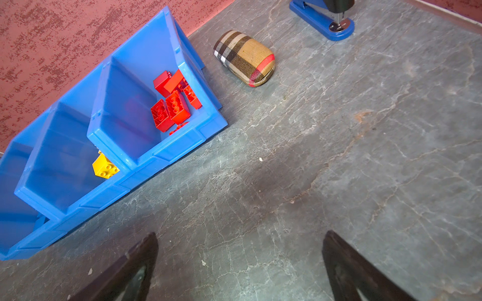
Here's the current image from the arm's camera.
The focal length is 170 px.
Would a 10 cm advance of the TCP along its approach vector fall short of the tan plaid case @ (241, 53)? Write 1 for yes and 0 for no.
1
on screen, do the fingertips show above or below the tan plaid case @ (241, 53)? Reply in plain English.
In the frame, the fingertips are below the tan plaid case @ (241, 53).
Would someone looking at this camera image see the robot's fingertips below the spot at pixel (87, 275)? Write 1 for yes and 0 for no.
0.
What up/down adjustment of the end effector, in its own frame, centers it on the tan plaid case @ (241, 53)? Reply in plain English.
The gripper's vertical error to the tan plaid case @ (241, 53), expressed in its own frame, is 8.9 cm up.
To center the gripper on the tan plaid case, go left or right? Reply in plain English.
Aligning the TCP with the tan plaid case requires a shift to the right.
